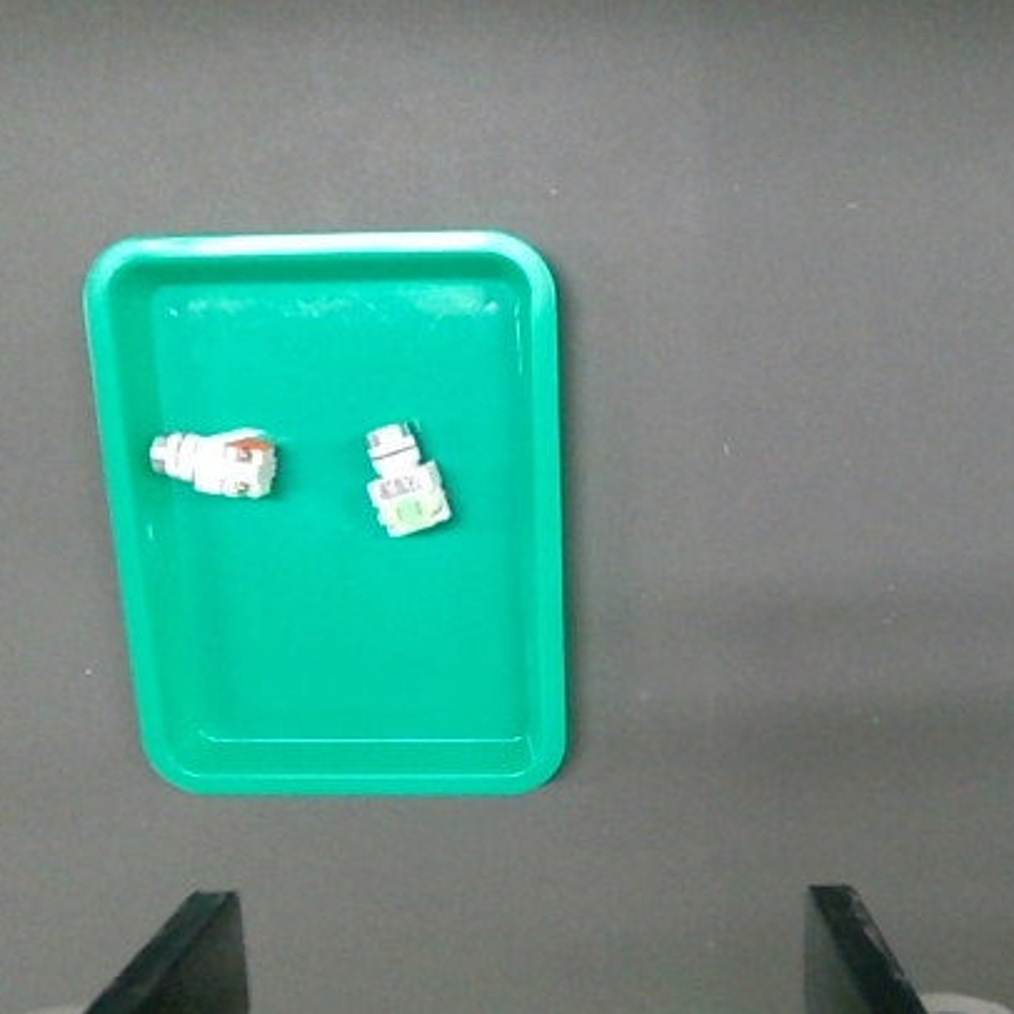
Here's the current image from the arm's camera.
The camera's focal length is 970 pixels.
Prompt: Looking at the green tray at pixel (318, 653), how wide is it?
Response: 266 mm.

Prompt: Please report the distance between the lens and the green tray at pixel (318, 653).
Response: 613 mm.

